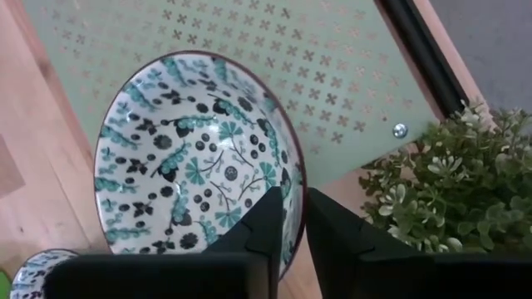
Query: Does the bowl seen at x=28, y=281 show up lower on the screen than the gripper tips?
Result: yes
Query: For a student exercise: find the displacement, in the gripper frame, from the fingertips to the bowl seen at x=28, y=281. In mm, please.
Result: left 274 millimeters, down 183 millimeters, forward 131 millimeters
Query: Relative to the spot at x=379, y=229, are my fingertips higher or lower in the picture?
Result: higher
